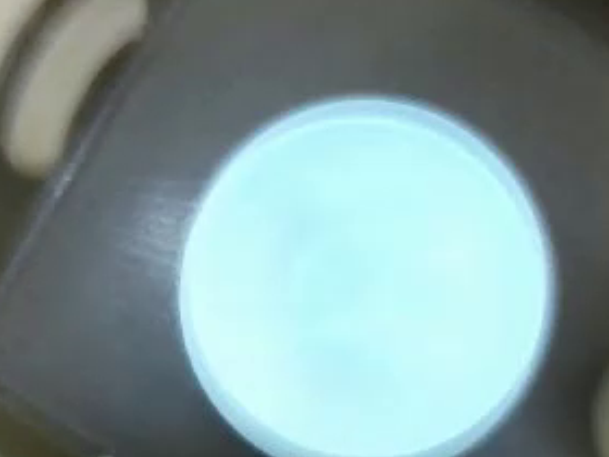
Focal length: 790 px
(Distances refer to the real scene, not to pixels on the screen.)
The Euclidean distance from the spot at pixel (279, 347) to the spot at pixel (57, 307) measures 10.2 cm.
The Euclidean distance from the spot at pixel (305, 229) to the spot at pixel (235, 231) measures 2.1 cm.
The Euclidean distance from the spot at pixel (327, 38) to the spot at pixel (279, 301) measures 11.7 cm.
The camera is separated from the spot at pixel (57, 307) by 29.1 cm.
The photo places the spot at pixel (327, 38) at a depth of 30.3 cm.
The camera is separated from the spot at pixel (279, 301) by 23.9 cm.
